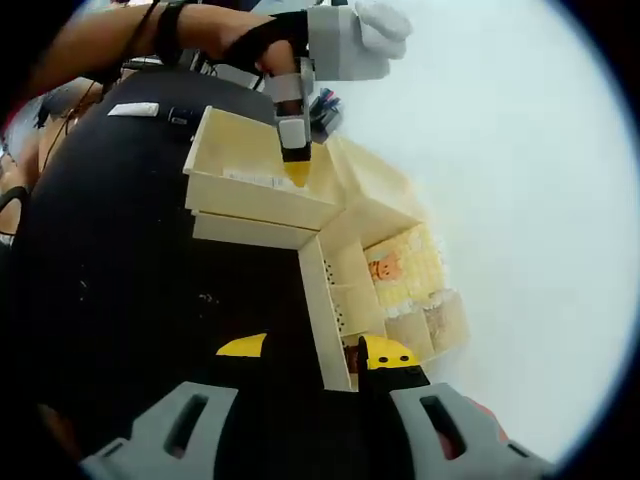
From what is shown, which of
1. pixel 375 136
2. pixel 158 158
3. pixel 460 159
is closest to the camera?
pixel 158 158

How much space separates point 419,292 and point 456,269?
110 millimetres

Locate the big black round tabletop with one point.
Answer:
(110, 260)

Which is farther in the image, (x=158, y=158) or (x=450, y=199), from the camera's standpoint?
(x=450, y=199)

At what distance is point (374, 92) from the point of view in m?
0.519

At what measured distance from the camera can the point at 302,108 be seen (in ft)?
0.449

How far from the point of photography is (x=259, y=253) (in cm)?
28.8

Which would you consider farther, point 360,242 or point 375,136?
point 375,136

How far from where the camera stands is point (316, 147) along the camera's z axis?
30.8cm

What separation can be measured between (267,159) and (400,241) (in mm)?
242

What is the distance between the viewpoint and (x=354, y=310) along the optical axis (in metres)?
0.304

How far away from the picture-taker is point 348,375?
0.209m

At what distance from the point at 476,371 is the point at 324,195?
39.8 cm

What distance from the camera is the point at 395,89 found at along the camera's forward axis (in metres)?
0.454

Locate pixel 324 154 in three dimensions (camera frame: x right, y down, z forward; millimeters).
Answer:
(11, -132, 310)

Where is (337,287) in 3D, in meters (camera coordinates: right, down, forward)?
(0.033, 0.077, 0.332)

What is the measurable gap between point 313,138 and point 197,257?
50.0cm

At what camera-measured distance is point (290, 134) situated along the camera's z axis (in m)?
0.157
